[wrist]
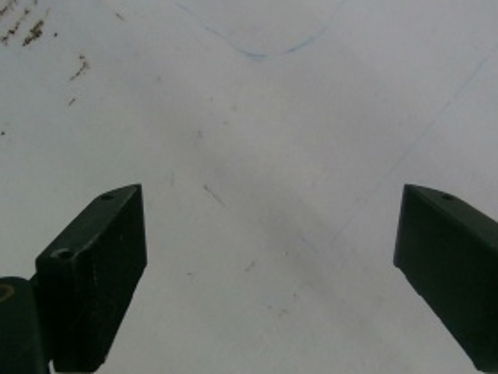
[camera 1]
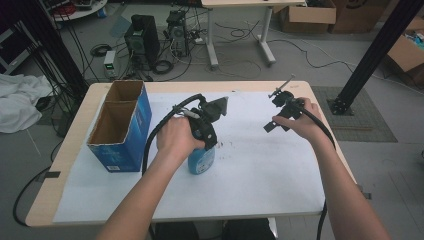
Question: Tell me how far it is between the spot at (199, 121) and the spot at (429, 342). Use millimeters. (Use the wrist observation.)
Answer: around 154 mm

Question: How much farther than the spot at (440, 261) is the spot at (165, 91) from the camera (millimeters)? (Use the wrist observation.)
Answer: around 109 mm

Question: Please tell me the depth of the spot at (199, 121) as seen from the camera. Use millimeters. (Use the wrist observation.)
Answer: around 194 mm

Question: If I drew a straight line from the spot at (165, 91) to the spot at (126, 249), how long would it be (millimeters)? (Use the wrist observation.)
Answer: around 127 mm

